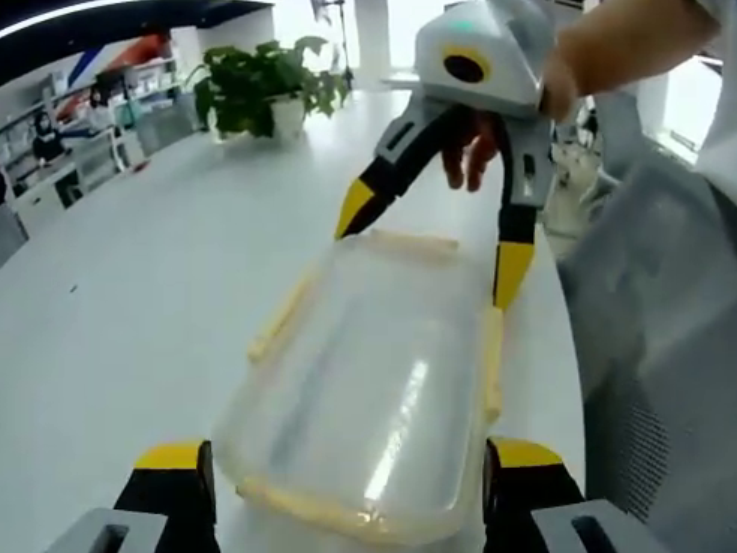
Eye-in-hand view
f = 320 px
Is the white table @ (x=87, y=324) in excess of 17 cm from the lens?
yes
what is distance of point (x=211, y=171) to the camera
60.5 cm
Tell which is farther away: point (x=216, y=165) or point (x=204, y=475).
point (x=216, y=165)
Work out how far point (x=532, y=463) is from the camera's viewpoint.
7.8 cm
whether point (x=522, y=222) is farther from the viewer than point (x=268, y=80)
no
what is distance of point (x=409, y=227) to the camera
36.9 cm
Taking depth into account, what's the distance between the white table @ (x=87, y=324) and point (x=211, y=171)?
45.3 cm
